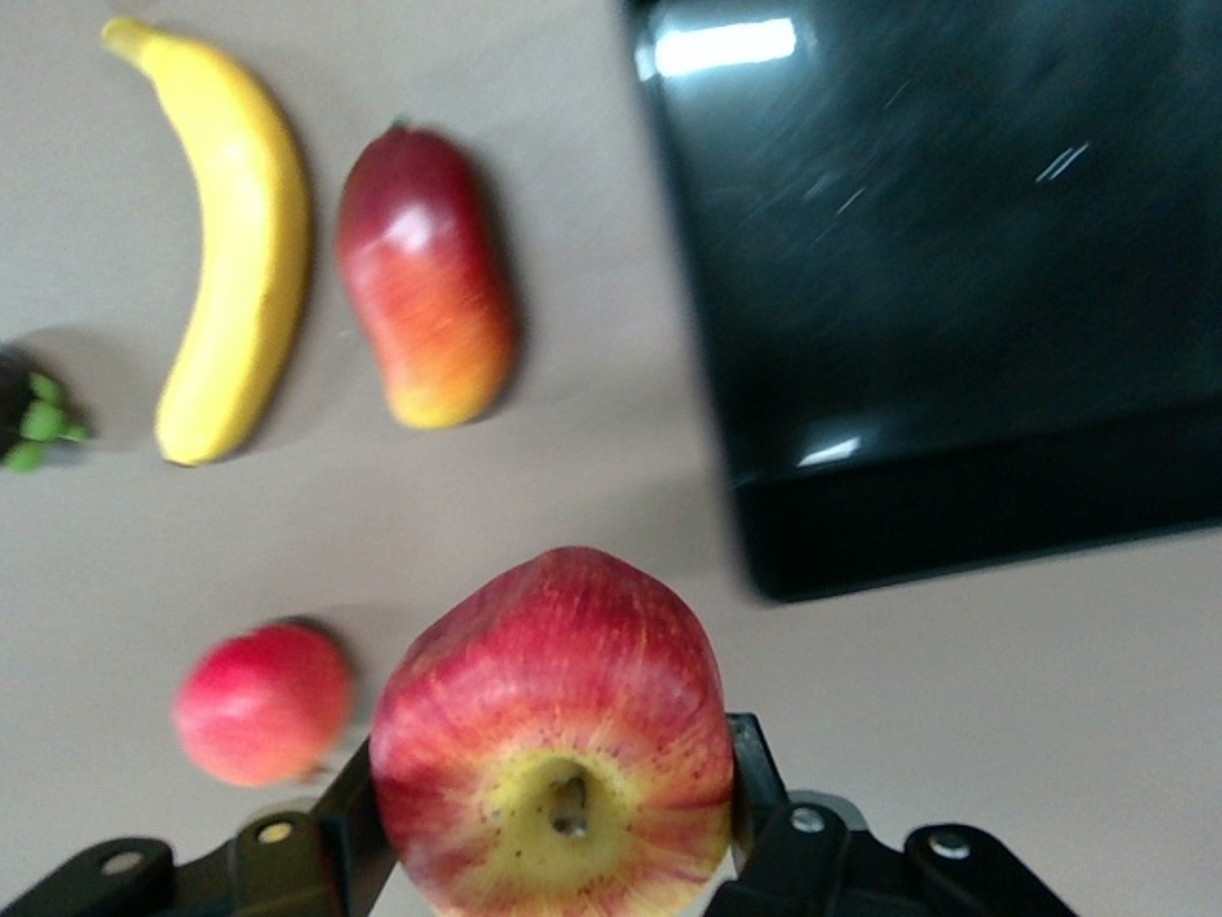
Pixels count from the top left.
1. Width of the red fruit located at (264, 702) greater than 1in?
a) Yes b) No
a) Yes
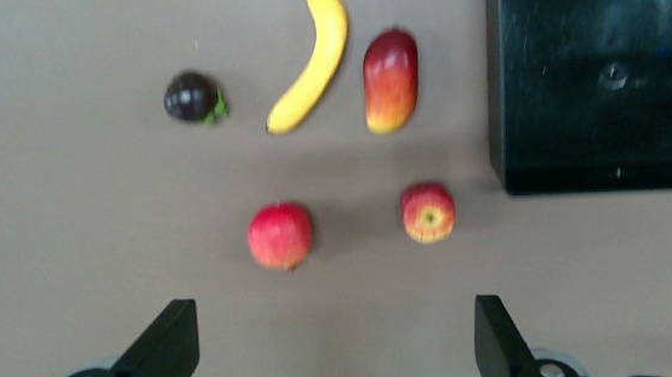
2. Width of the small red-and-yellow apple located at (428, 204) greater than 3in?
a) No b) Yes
a) No
